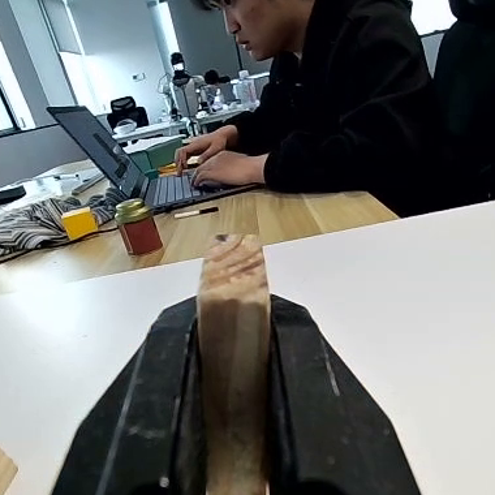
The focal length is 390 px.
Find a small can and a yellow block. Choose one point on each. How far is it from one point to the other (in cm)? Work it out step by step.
Small can: at (134, 216), depth ≈ 54.2 cm
Yellow block: at (80, 222), depth ≈ 68.8 cm
Difference in the image plane ≈ 13.1 cm
Depth difference = 68.8 - 54.2 = 14.6 cm
Straight-line distance = sqrt(difference in the image plane^2 + depth difference^2) = sqrt(13.1^2 + 14.6^2) = 19.6 cm
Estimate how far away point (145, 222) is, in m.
0.556
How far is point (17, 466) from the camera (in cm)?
22.9
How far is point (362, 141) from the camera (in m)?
0.627
